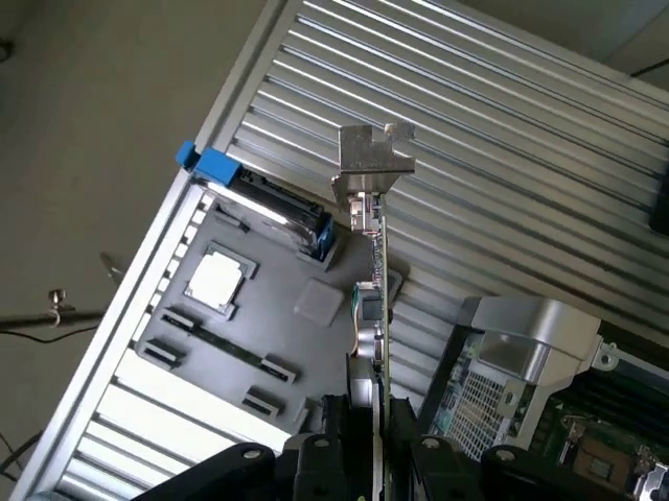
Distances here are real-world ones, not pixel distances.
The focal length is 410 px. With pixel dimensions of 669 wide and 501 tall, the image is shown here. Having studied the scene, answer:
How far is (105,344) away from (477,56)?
0.514 m

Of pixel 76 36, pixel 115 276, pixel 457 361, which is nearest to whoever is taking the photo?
pixel 457 361

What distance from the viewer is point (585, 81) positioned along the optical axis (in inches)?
18.22

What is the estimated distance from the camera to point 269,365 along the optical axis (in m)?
0.392

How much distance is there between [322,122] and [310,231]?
0.214m

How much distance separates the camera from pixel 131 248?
1.306 meters

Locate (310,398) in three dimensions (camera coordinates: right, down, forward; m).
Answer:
(-0.023, 0.144, 0.413)

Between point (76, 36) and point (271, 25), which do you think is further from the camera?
point (76, 36)

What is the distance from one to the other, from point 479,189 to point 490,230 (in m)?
0.046

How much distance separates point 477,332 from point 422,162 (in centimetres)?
19.1

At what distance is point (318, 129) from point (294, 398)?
0.286 m

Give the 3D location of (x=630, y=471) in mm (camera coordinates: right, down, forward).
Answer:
(287, 209, 394)

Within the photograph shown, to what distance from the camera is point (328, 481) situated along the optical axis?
0.081m

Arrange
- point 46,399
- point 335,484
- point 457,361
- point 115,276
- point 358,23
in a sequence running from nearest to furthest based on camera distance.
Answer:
1. point 335,484
2. point 457,361
3. point 358,23
4. point 115,276
5. point 46,399

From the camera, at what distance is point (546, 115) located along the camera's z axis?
1.498 ft

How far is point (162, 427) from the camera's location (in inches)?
16.27

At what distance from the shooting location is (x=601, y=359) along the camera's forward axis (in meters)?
0.263

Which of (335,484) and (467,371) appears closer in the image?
(335,484)

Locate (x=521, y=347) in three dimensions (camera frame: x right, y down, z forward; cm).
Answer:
(13.3, 6.5, 29.0)

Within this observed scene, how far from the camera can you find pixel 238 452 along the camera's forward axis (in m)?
0.094

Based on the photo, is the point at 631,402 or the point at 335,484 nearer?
the point at 335,484

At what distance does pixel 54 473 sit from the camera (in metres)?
0.402

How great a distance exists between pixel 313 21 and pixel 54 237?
123.9 cm
